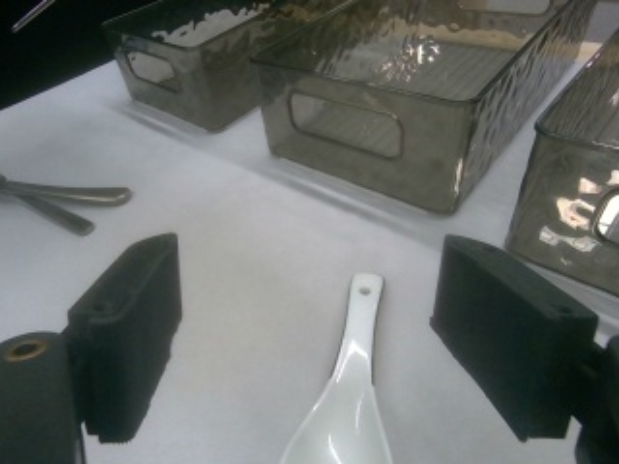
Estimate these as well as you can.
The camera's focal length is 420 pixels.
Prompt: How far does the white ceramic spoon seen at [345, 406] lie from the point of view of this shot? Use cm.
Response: 18.4 centimeters.

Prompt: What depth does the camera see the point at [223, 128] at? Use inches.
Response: 14.6 inches.

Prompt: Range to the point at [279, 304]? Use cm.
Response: 22.9 centimeters.

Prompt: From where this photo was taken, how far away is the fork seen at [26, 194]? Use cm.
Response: 31.7 centimeters.

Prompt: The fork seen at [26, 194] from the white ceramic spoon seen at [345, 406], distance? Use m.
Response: 0.297 meters.

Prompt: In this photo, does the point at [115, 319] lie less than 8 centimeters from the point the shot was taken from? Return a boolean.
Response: True

